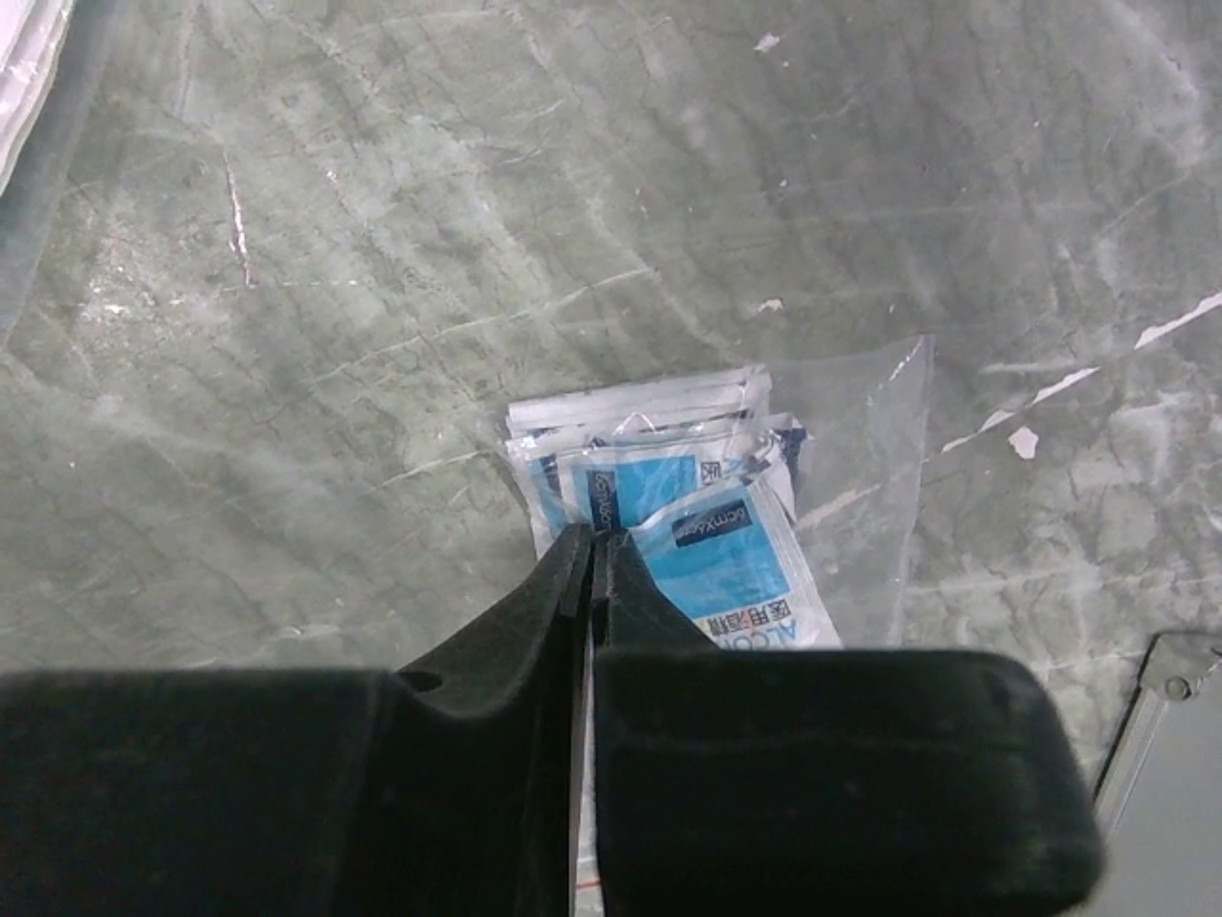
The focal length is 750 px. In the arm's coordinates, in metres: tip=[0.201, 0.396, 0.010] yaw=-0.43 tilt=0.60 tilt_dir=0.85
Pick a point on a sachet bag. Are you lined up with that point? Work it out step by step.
Sachet bag: at (716, 556)
Going straight down, the gripper lands at: (603, 524)
Offset right in the image: about 0.021 m
Offset up in the image: about -0.005 m
Image right, in the arm's axes = (cos(yaw), sin(yaw)) = (cos(-0.43), sin(-0.43)) = (0.909, -0.417)
Image up, in the arm's axes = (-sin(yaw), cos(yaw)) = (0.417, 0.909)
Move = offset right * image right + offset up * image up = 0.021 * (0.909, -0.417) + (-0.005) * (0.417, 0.909) = (0.017, -0.013) m
Target = tip + move = (0.201, 0.396) + (0.017, -0.013) = (0.218, 0.383) m
Distance to move = sqrt(0.017^2 + (-0.013)^2) = 0.021 m
Lined up (within 0.02 m)? 0.021 >= 0.02, so no
